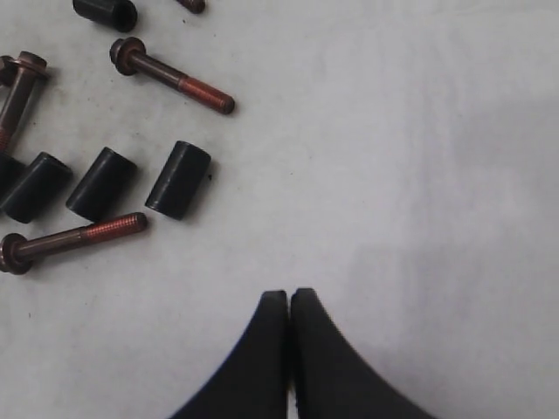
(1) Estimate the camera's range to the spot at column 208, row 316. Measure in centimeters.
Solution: 18.0 cm
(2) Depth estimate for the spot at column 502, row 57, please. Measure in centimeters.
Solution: 17.8 cm
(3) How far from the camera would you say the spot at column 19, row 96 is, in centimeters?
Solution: 24.0 cm
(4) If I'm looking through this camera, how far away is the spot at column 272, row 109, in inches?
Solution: 7.9 in
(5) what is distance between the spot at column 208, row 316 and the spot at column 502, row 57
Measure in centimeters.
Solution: 16.2 cm
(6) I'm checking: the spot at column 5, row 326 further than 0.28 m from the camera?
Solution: no
